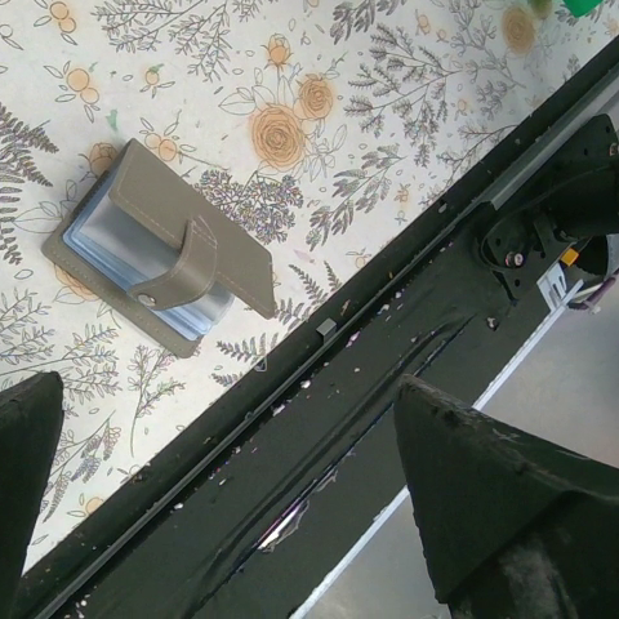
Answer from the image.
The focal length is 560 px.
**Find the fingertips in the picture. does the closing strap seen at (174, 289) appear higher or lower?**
higher

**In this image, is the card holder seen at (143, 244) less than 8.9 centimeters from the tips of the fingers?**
no

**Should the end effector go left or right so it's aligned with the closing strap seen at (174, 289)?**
left

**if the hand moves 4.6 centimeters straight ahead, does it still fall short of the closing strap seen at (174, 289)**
yes

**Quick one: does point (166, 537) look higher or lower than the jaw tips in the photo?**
lower

